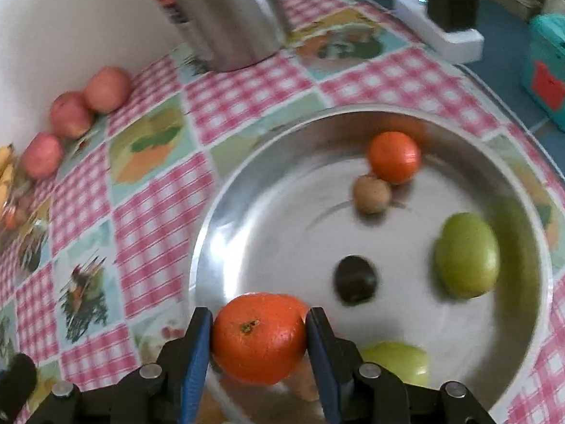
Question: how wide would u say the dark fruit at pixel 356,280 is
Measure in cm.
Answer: About 2.7 cm.

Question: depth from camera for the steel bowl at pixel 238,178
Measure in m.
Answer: Somewhere near 0.207 m.

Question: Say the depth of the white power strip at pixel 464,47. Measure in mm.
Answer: 183 mm.

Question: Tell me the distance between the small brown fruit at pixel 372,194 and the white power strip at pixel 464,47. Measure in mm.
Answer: 198 mm or so.

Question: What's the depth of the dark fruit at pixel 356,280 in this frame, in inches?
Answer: Its depth is about 6.4 in.

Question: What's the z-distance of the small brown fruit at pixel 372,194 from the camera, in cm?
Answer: It's 17.7 cm away.

